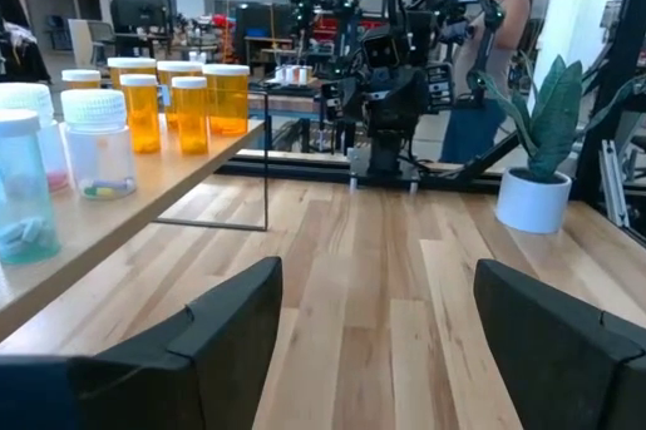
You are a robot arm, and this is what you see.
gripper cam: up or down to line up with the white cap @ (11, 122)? Up.
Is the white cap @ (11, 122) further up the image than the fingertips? Yes.
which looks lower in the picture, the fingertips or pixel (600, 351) Pixel (600, 351).
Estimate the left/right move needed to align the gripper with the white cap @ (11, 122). Left 5.5 inches.
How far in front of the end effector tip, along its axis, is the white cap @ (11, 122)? 2.3 inches.
